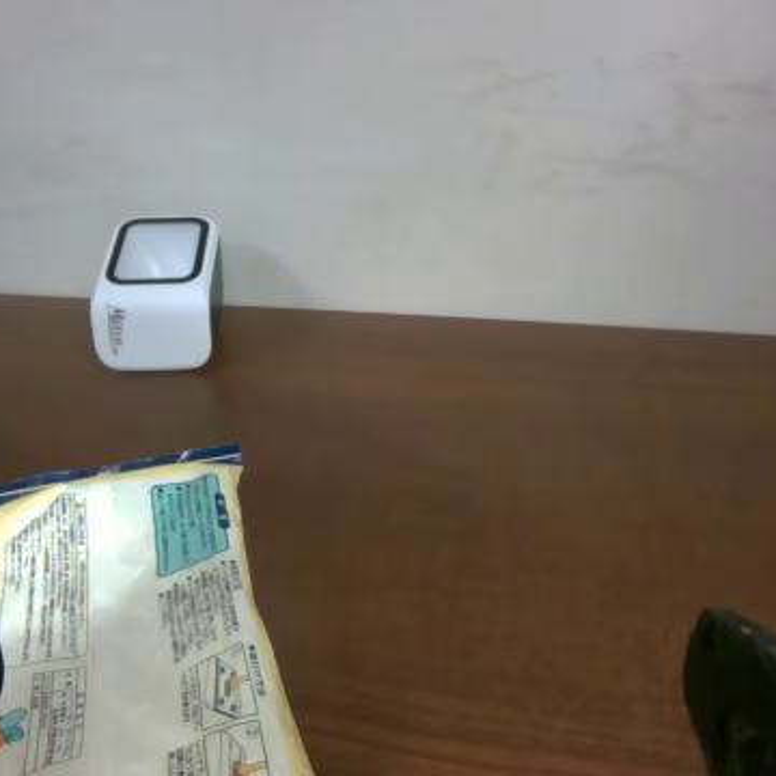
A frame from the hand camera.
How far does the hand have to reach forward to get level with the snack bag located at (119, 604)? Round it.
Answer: 15cm forward.
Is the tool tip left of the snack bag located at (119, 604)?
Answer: no
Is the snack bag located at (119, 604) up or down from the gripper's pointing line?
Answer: Down.
